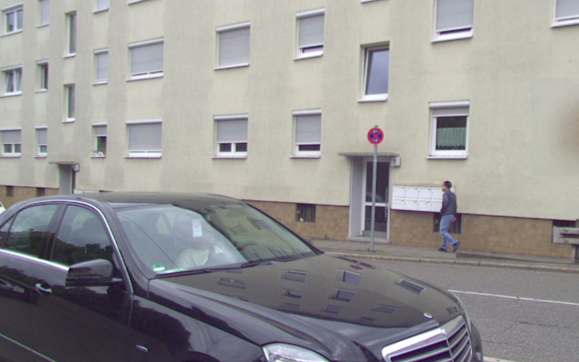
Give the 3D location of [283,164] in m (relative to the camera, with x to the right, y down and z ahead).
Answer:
(-0.15, -0.50, 17.11)

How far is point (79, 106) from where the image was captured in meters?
24.3

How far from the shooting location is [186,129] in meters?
20.0

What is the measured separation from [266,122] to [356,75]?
344cm

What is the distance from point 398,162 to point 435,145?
104 centimetres

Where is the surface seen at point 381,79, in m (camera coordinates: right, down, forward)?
(2.95, -3.15, 17.59)

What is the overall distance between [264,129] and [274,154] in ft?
2.94

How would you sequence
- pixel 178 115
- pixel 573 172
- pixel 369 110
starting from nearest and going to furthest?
pixel 573 172, pixel 369 110, pixel 178 115

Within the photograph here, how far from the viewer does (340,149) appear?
15.8 m

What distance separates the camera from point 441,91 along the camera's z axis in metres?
13.9

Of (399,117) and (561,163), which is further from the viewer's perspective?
(399,117)

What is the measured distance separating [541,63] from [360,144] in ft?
16.7

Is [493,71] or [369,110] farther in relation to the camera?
[369,110]

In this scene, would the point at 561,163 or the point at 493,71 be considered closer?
the point at 561,163

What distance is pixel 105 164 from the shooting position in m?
23.0

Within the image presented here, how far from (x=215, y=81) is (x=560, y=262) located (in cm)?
1266

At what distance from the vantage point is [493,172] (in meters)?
13.0

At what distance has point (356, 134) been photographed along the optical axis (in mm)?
15453

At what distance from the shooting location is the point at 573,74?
11.9 metres

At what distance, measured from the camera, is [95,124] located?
928 inches

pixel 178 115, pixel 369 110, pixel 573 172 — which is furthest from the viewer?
pixel 178 115

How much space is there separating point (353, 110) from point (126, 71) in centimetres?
1079

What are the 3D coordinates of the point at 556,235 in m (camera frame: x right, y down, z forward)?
(5.15, 1.02, 10.33)
